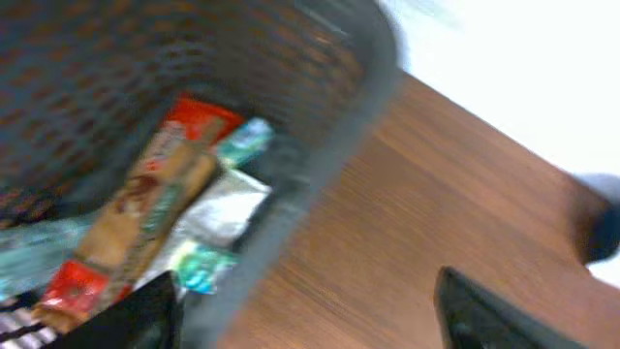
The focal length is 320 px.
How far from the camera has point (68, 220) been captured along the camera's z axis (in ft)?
1.236

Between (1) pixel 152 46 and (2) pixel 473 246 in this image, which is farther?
(2) pixel 473 246

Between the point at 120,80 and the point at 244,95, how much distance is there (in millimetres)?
151

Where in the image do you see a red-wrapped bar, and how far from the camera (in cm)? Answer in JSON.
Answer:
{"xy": [145, 203], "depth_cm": 37.5}

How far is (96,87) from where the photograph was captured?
346 mm

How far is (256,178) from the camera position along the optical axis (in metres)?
0.441

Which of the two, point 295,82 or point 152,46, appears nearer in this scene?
point 295,82

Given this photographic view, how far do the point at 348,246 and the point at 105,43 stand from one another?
0.388 m

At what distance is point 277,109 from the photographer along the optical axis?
0.419m

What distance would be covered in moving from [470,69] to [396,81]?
13.68 inches

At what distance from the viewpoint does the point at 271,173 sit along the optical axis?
0.445 metres

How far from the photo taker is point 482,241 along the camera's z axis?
1.613 feet

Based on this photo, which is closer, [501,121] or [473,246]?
[473,246]

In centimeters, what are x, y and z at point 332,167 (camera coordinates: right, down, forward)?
(1.3, -0.5, 19.7)

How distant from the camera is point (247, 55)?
36.6 centimetres

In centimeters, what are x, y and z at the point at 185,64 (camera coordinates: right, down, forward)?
(-17.2, -15.2, 42.9)

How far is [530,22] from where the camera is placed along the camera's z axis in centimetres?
39.5

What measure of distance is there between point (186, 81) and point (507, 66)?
1.539 feet
